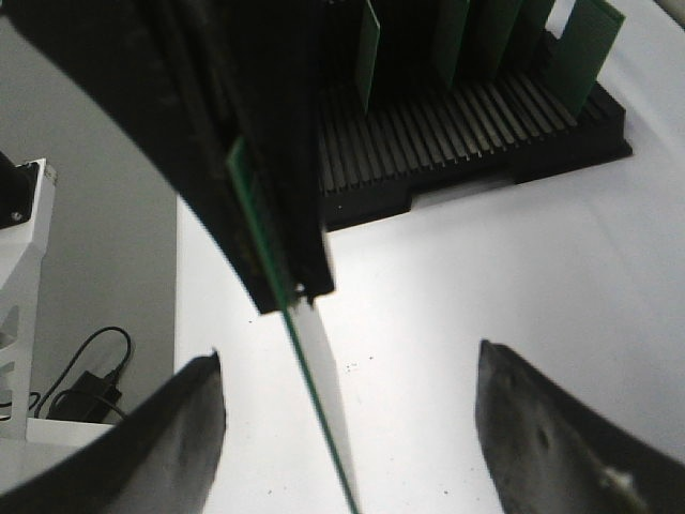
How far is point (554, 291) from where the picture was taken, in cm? Close to 35.8 cm.
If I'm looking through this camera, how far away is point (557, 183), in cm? Point (557, 183) sits about 40.9 cm away.
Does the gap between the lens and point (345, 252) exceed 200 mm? Yes.
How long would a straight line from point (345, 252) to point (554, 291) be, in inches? Just about 6.0 in.
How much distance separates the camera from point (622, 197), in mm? Roughly 391 mm.
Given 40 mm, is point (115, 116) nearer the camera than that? No.
